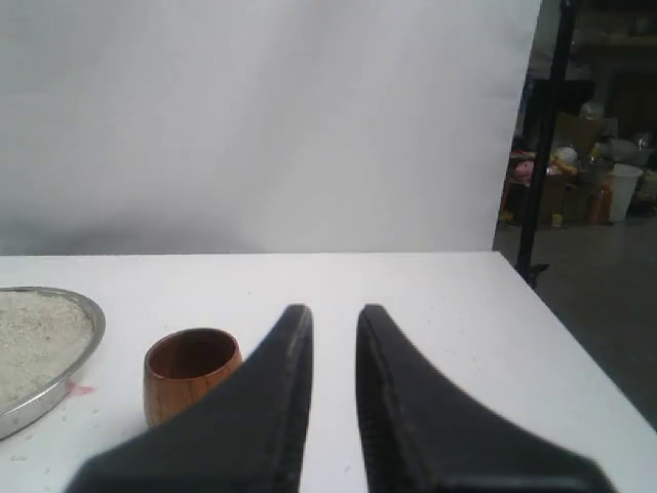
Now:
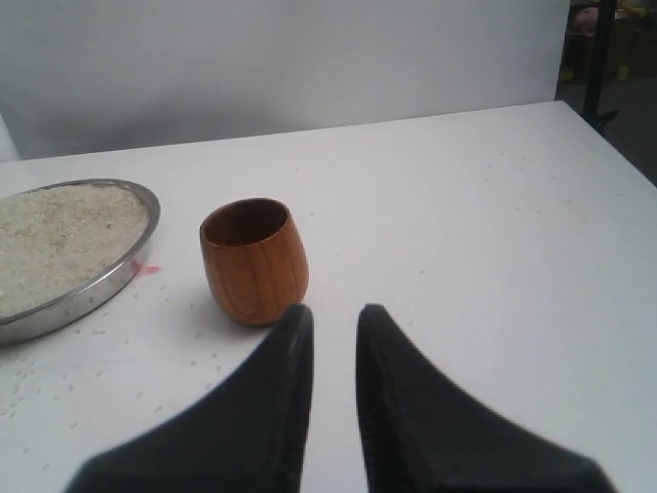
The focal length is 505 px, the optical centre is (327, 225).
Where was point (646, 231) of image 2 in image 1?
[568, 389]
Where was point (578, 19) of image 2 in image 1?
[518, 170]
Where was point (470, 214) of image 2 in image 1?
hidden
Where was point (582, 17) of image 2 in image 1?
[521, 169]
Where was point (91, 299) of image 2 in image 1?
[17, 420]
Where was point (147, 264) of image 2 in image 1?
[81, 384]
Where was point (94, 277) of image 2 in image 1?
[25, 397]
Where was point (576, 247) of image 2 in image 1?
[506, 399]
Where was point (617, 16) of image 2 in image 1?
[551, 172]
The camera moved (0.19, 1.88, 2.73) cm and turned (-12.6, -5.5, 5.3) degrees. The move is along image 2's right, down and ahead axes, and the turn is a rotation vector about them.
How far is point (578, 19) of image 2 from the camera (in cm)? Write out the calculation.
Same point in image 1: (518, 170)
Lens distortion: small
Without the rotation = (518, 170) rotated by (12.6, 5.5, -5.3) degrees = (576, 26)
Shift in y = 26 - 19 = 7 px, too small to triangulate
Depth: about 271.2 cm
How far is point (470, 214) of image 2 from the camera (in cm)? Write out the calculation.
Same point in image 1: hidden, so can't triangulate
Depth: about 48.2 cm
